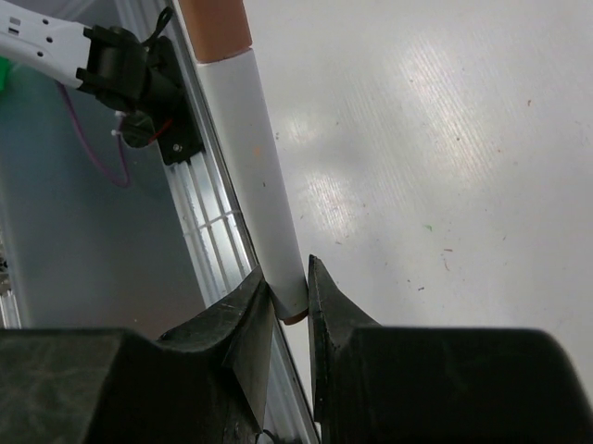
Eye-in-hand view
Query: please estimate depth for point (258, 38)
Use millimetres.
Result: ~507 mm
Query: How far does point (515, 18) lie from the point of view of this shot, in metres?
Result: ~0.384 m
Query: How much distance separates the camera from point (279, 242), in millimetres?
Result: ~113 mm
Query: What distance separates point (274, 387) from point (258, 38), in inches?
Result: ~18.6 in
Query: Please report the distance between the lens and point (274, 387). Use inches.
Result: ~18.3 in
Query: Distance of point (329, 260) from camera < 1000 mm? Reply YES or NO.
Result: YES
